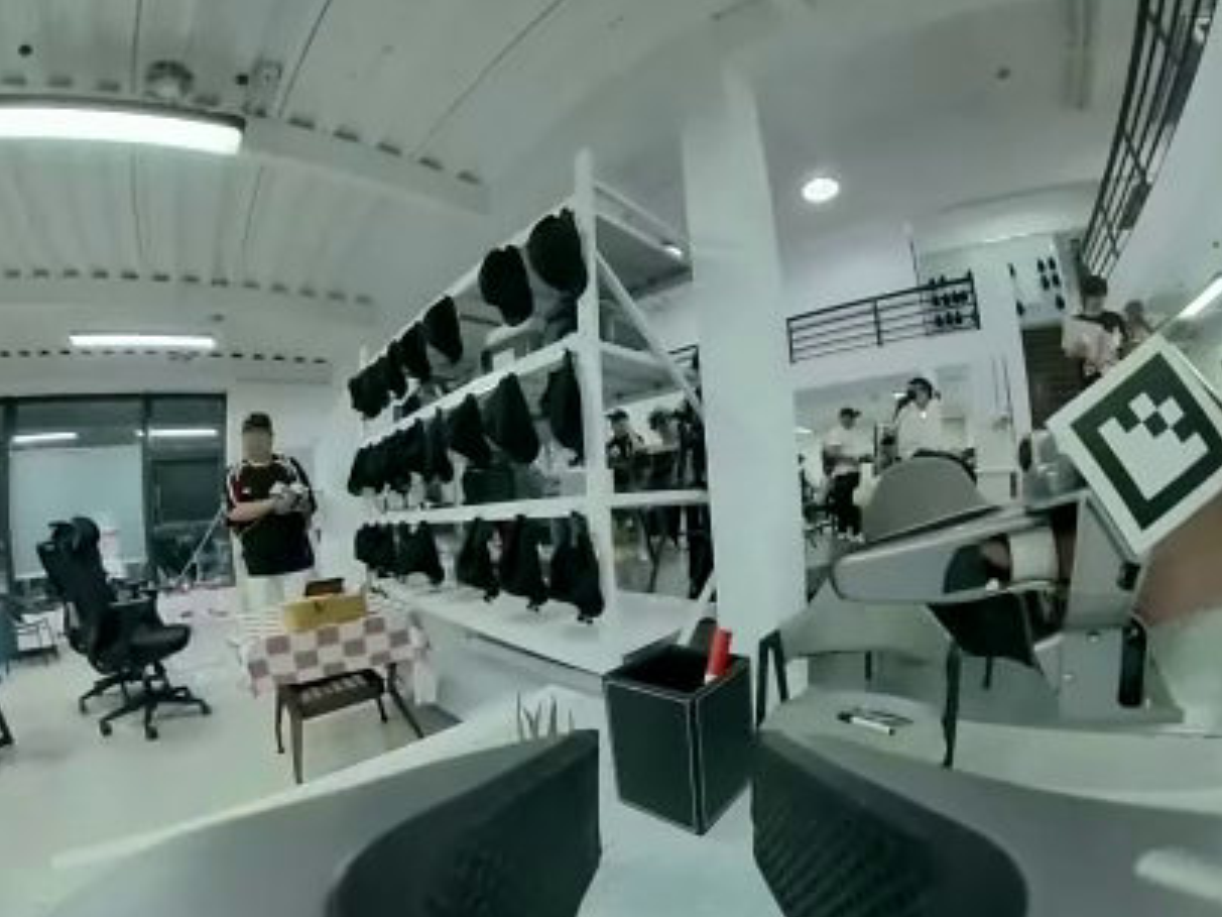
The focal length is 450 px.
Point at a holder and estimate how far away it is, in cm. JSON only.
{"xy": [679, 739], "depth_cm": 31.0}
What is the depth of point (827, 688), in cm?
148.7
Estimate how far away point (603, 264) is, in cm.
111.3
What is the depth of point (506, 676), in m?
2.237
